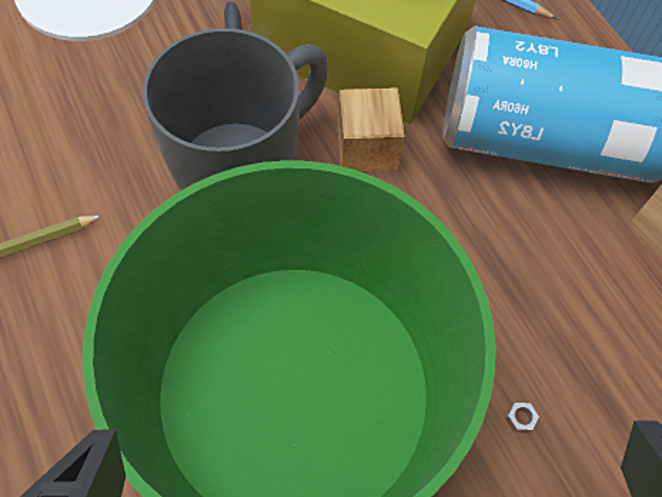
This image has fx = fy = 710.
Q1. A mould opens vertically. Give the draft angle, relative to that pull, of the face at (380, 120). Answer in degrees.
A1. 90

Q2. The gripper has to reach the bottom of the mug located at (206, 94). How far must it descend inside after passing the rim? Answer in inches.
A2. 2.7

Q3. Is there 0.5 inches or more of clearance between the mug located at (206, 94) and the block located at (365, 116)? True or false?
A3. false

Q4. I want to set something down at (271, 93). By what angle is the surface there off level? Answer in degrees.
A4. 87

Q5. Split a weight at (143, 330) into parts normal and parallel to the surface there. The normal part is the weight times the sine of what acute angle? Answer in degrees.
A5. 10

